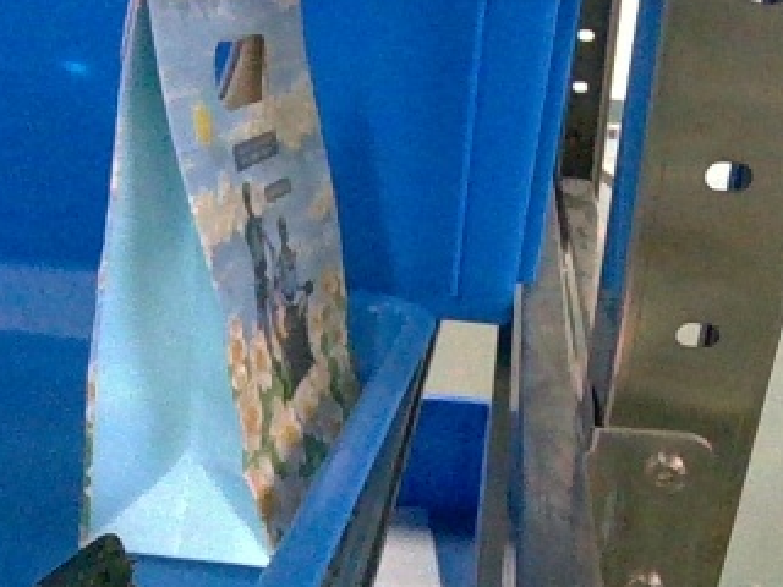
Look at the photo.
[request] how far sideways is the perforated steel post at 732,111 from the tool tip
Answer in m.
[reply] 0.060 m to the right
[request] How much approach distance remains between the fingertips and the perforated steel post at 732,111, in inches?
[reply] 7.1 in
